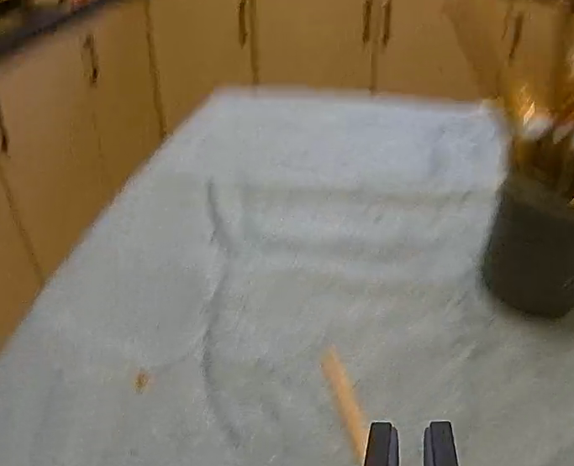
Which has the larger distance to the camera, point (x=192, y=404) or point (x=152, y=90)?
point (x=152, y=90)

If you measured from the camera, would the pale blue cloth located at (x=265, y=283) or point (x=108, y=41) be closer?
the pale blue cloth located at (x=265, y=283)

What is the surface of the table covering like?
It is creased, with wrinkles and fold lines running across it.

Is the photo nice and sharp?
No, most of it looks soft and blurry.

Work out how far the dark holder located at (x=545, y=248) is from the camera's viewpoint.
27.9 cm

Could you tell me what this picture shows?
A table covered with a pale, wrinkled cloth has a thin tan stick lying on it and a dark container of sticks or utensils at the right, with wooden cabinets behind and two dark gripper tips at the bottom edge.

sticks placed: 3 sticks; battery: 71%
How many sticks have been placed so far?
3 sticks have been placed so far.

